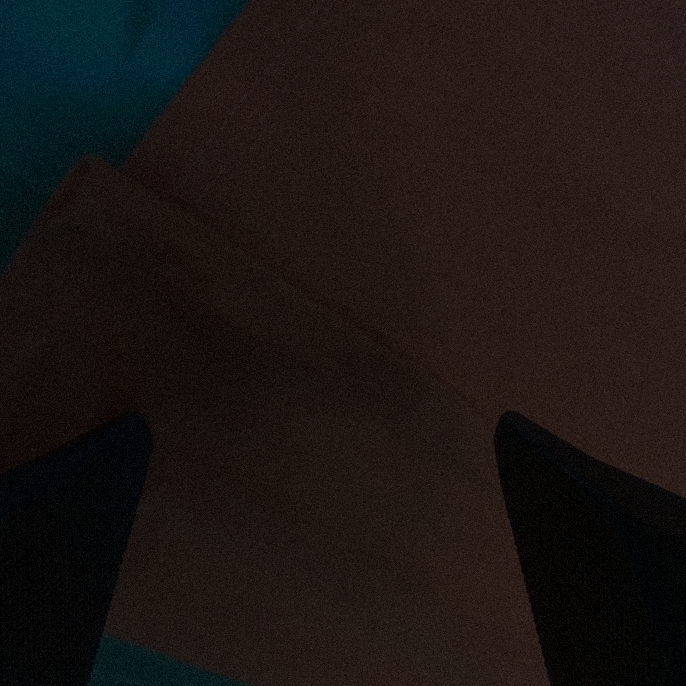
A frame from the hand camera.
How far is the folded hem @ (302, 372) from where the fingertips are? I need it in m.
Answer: The folded hem @ (302, 372) lies roughly 0.017 m from the fingertips.
